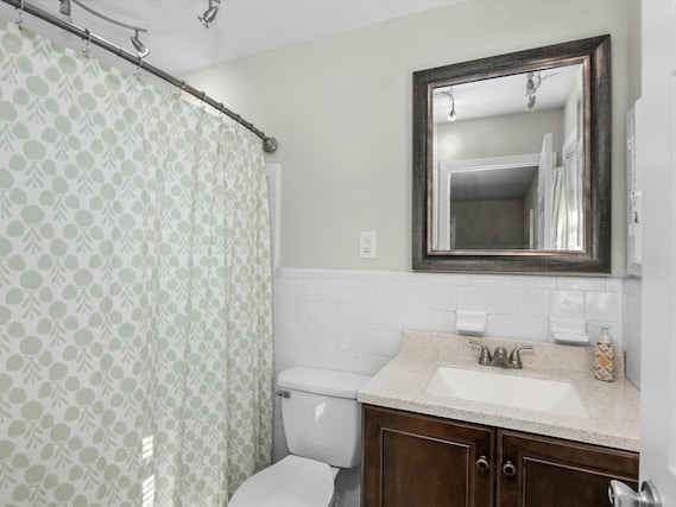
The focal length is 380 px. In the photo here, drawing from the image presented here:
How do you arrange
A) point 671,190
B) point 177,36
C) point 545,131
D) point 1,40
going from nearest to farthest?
point 671,190 < point 1,40 < point 545,131 < point 177,36

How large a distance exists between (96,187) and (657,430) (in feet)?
4.84

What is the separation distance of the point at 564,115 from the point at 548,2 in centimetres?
46

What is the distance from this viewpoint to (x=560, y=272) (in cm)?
150

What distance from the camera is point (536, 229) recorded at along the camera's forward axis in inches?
60.8

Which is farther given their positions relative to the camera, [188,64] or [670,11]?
[188,64]

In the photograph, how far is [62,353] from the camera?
42.7 inches

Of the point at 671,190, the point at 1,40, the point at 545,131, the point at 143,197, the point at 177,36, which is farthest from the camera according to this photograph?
the point at 177,36

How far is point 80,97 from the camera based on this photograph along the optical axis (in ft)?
3.67

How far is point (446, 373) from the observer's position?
5.02 feet

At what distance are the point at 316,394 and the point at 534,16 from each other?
71.2 inches

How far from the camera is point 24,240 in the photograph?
100cm

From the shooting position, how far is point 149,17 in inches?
70.3

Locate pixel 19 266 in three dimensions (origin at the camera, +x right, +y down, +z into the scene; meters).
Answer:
(-0.84, 0.03, 0.99)

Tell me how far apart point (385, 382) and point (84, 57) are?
4.63 ft

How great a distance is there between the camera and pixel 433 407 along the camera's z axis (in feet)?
3.82

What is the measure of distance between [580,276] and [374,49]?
135 centimetres

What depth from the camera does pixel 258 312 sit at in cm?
193

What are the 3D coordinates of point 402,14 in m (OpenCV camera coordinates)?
(0.30, -1.10, 1.77)

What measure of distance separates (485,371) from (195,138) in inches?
58.4

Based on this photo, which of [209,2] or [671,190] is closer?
[671,190]

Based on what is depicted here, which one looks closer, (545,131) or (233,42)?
(545,131)

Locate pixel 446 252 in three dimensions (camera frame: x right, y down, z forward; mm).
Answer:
(473, -5, 1677)
